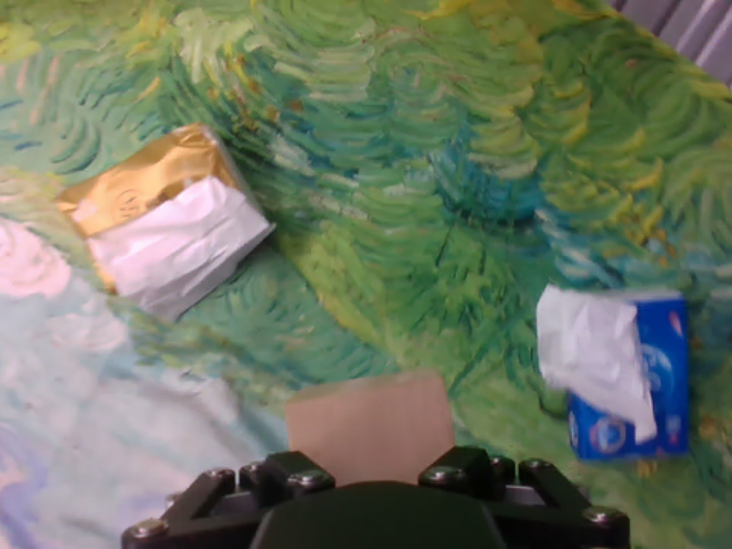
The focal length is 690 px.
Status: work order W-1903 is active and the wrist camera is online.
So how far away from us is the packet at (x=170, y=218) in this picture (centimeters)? 53.3
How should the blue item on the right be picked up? Gently, minding the loose white paper on it.
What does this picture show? A gripper's dark jaws are at a plain tan block, with a gold item and a blue item, each partly covered by white paper, lying nearby on a painted-looking surface.
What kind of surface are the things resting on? They are on a surface with a swirling, brushstroke-style pattern, mostly green with blue, yellow and pale areas.
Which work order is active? W-1903
